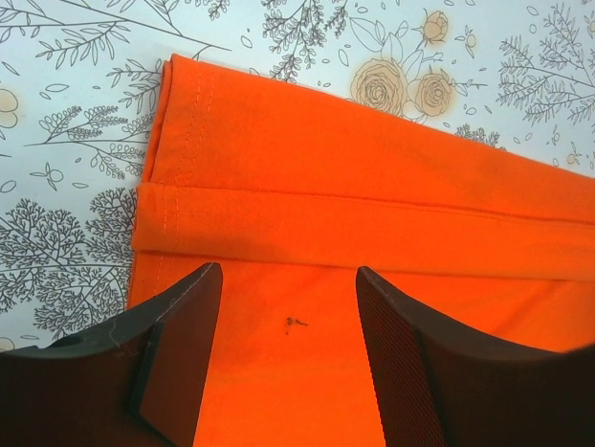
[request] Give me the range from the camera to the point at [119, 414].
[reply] Measured from the camera, the point at [119, 414] is 6.3 centimetres away.
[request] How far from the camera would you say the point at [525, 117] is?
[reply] The point at [525, 117] lies at roughly 27.4 centimetres from the camera.
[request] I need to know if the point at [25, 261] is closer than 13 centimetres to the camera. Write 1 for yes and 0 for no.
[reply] 0
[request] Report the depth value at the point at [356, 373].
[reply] The point at [356, 373] is at a depth of 25.7 centimetres.
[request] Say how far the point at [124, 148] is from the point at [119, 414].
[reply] The estimated distance from the point at [119, 414] to the point at [124, 148] is 14.6 centimetres.
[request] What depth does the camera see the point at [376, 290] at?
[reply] The z-distance from the camera to the point at [376, 290] is 11.3 centimetres.
